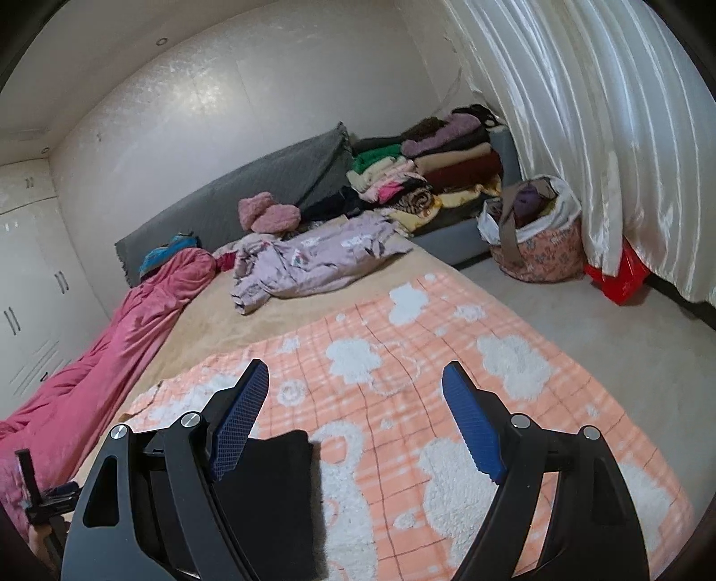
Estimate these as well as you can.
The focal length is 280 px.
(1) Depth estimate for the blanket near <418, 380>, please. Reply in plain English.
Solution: Approximately 15.4 inches.
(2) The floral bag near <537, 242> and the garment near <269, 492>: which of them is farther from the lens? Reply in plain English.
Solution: The floral bag is more distant.
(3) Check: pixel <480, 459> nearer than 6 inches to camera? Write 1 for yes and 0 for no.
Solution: 1
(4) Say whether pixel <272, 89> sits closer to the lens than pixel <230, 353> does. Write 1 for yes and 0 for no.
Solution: 0
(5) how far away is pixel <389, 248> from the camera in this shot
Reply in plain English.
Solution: Pixel <389, 248> sits about 33.9 inches away.
